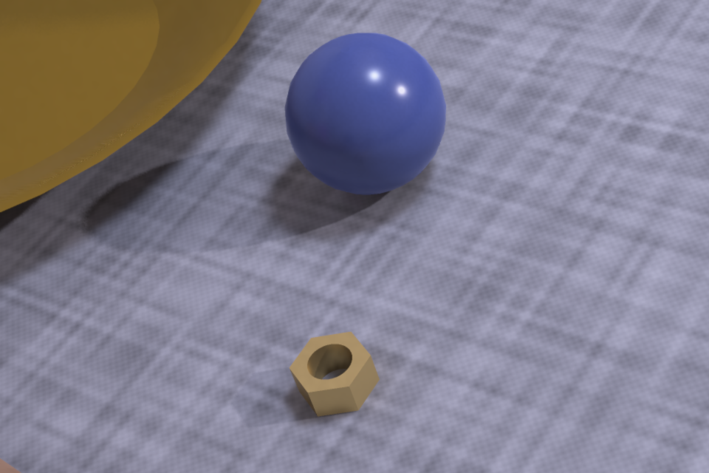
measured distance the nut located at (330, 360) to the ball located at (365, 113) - 2.3 in
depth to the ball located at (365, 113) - 13.5 in
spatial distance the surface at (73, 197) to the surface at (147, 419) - 3.6 in
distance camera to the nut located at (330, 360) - 12.9 in
